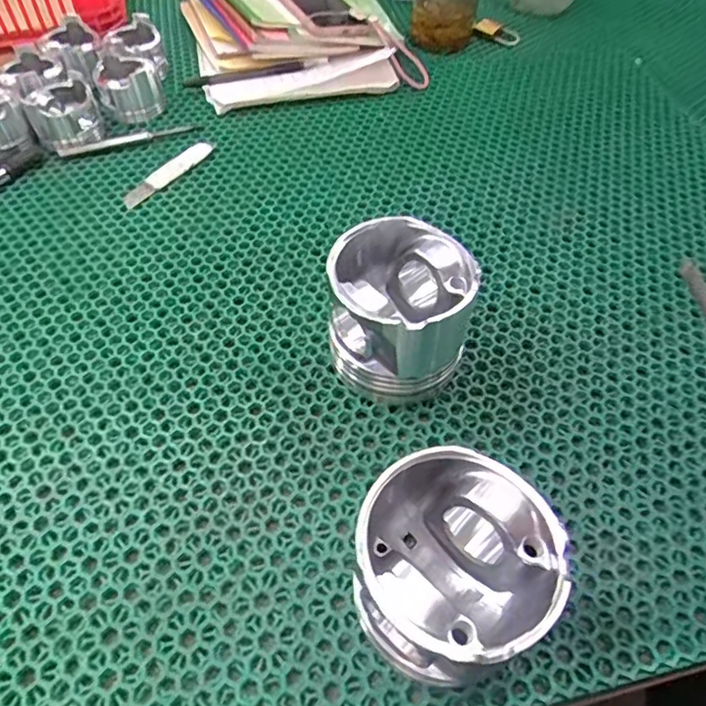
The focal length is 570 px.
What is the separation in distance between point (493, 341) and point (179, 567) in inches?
10.53

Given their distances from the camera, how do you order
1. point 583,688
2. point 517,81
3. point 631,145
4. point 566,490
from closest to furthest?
point 583,688
point 566,490
point 631,145
point 517,81

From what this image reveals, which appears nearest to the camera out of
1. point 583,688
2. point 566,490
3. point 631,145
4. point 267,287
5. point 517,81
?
point 583,688

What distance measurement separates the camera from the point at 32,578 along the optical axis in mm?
329

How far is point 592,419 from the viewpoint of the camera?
0.40m

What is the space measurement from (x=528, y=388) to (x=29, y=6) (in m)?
0.68

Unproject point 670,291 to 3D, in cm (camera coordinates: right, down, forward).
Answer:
(25.9, -5.0, 46.7)

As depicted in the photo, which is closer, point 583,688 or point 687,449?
point 583,688

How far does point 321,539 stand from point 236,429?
9.5cm

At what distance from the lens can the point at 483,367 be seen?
42.1cm

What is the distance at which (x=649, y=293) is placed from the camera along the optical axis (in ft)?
1.53

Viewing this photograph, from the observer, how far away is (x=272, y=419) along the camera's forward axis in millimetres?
393

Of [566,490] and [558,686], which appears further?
[566,490]

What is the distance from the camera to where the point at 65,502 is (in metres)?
0.35

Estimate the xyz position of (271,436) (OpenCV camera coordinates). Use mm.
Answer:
(-55, 56, 385)

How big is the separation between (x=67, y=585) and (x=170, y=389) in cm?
13.6

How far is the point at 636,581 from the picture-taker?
0.33 metres

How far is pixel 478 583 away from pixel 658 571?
118 mm

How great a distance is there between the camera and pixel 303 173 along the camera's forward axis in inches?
21.76

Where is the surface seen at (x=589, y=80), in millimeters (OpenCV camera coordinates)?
(265, -305, 643)

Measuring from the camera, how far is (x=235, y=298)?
459 mm

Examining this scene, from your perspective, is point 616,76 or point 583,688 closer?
point 583,688

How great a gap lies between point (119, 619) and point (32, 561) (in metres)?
0.07
